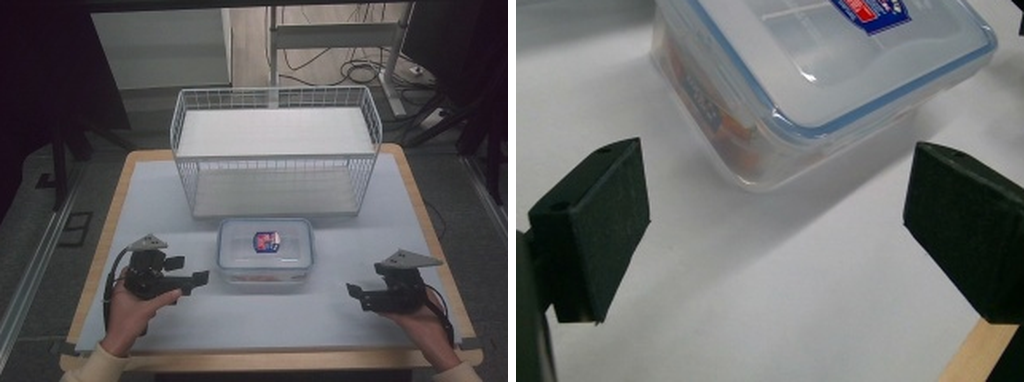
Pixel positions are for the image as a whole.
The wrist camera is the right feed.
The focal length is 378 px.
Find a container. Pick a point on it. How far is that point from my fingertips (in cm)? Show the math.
Where the fingertips would meet: pixel (769, 157), depth ≈ 10.8 cm
Container: pixel (818, 53), depth ≈ 17.0 cm
Ahead = object depth - fingertip depth = 17.0 - 10.8 = 6.2 cm
Right of the fingertips ≈ 2.5 cm
Down from the fingertips ≈ -5.0 cm
Total distance = √(ahead² + right² + down²) = √(6.2² + 2.5² + (-5.0)²) = 8.3 cm
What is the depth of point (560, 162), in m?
0.177
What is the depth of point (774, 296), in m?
0.183
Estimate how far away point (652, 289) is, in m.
0.165
